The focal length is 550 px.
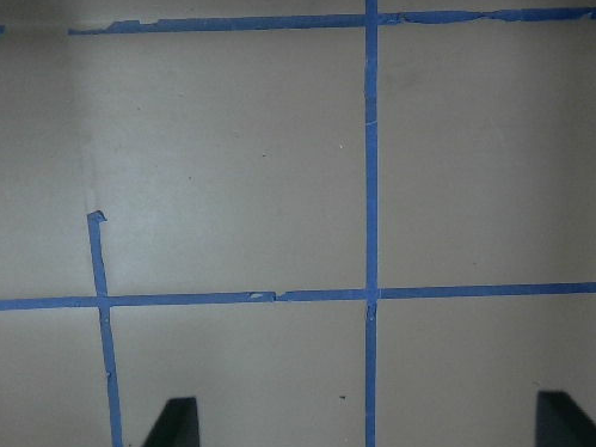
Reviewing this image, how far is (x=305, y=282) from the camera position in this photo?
0.508 meters

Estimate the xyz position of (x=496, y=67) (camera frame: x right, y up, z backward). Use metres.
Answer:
(0.167, 0.131, -0.454)

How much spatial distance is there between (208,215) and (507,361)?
1.022ft

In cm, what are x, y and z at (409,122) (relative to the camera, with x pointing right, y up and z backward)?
(9.5, 8.7, -46.8)

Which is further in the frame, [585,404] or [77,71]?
[585,404]

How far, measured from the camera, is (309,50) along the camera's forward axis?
45.7cm

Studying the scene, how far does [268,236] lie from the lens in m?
0.498

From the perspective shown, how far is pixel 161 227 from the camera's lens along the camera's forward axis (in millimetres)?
500

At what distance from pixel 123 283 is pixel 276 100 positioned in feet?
0.713

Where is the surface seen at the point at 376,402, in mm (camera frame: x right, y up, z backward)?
(76, -172, -536)

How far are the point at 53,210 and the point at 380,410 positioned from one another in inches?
13.98

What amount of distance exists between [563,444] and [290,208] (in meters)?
0.376

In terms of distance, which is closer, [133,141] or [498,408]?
[133,141]

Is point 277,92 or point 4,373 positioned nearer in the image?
point 277,92

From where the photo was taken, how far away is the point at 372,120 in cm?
46.9

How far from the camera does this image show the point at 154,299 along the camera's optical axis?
1.697ft

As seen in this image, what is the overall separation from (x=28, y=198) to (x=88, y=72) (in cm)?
12.6

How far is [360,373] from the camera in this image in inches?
20.82

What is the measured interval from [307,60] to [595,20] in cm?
24.2

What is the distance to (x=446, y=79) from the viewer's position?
0.458 meters

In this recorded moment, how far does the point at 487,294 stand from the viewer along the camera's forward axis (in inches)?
19.86
